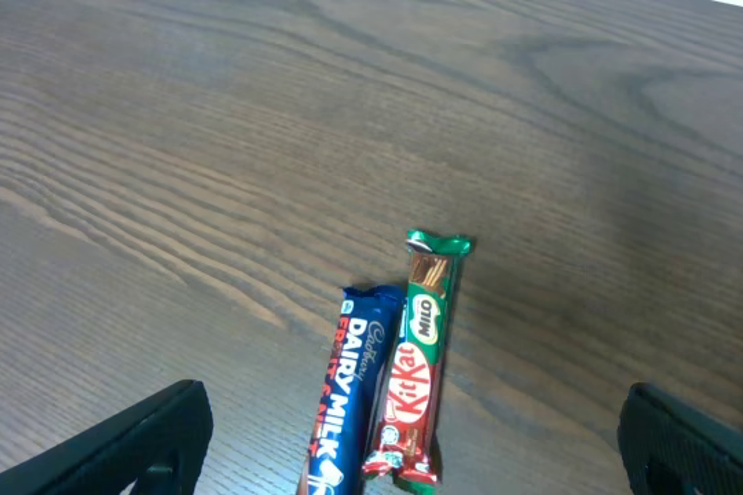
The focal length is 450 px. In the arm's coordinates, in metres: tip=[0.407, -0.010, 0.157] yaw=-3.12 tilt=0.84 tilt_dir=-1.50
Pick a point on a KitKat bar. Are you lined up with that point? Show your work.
KitKat bar: at (399, 455)
Spot straight below the gripper: (423, 419)
Offset right in the picture: about -0.012 m
Offset up in the picture: about -0.018 m
Picture right, in the arm's axes = (cos(yaw), sin(yaw)) = (cos(-3.12), sin(-3.12)) = (-1.000, -0.022)
Picture up, in the arm's axes = (-sin(yaw), cos(yaw)) = (0.022, -1.000)
Move = offset right * picture right + offset up * picture up = -0.012 * (-1.000, -0.022) + (-0.018) * (0.022, -1.000) = (0.012, 0.018) m
Goal = tip + move = (0.407, -0.010) + (0.012, 0.018) = (0.419, 0.008) m
Distance to move = sqrt(0.012^2 + 0.018^2) = 0.022 m
Lined up (within 0.02 m)? 0.022 >= 0.02, so no
